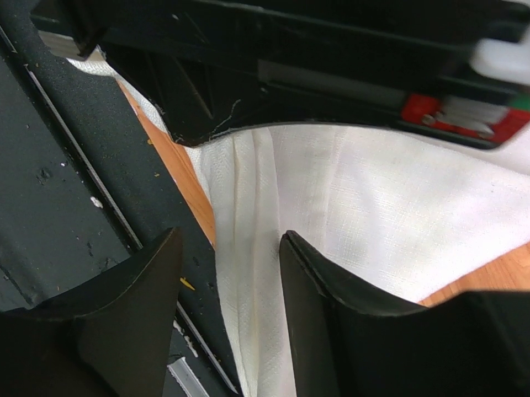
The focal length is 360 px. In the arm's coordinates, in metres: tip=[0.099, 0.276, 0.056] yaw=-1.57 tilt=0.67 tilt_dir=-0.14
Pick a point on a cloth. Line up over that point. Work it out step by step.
Cloth: pixel (413, 205)
Spot straight below the gripper: (228, 233)
Error right in the image ≈ 0.106 m
Error up in the image ≈ 0.002 m
Image right, in the arm's axes = (cos(yaw), sin(yaw)) = (cos(-1.57), sin(-1.57)) = (0.001, -1.000)
Image up, in the arm's axes = (-sin(yaw), cos(yaw)) = (1.000, 0.001)
Move = error right × image right + error up × image up = 0.106 × (0.001, -1.000) + 0.002 × (1.000, 0.001) = (0.002, -0.106) m
New position = tip + move = (0.099, 0.276) + (0.002, -0.106) = (0.101, 0.170) m
Distance to move = √(0.002² + (-0.106)²) = 0.106 m
Already lined up (within 0.02 m)? 0.106 ≥ 0.02, so no
